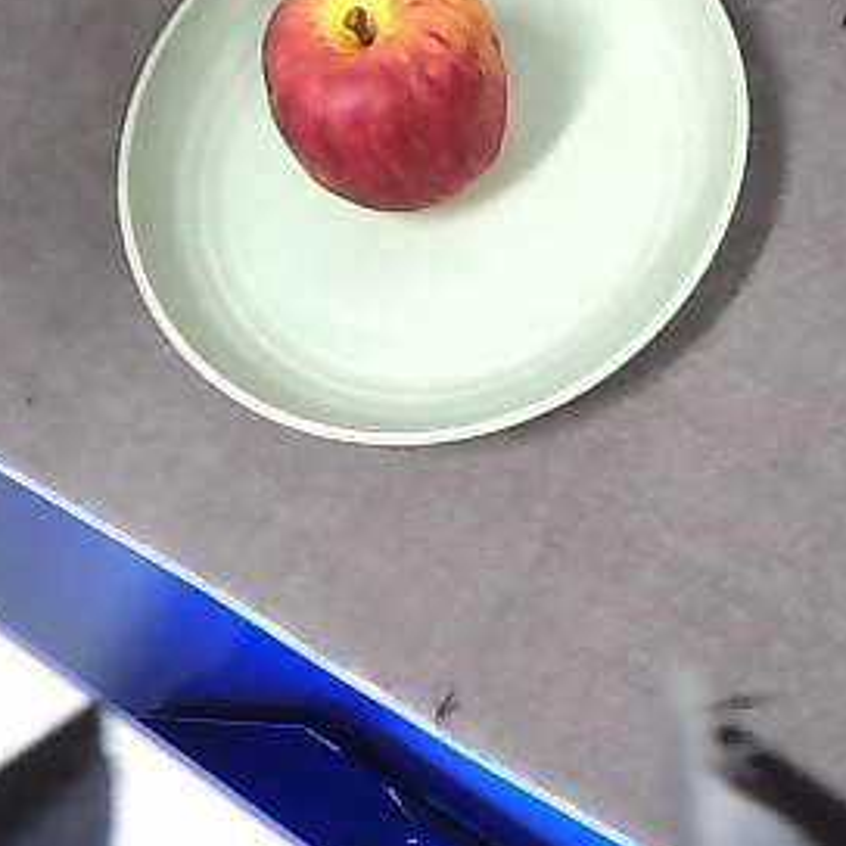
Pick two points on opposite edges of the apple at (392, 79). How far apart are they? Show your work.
Real span ≈ 6.9 cm
Edge pixels: (281, 135), (495, 28)
Span in pixels = √((495 - 281)² + (135 - 28)²) = 239 px
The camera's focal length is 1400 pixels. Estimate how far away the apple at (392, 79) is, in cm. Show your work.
Distance from the camera = focal length · real span / span in pixels = 1400 · 6.9 / 239 = 40.4 cm
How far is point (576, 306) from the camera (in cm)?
42.8
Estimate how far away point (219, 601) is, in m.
0.45
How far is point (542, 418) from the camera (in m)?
0.43
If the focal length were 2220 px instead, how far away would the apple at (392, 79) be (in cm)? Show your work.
Distance from the camera = focal length · real span / span in pixels = 2220 · 6.9 / 239 = 64.1 cm
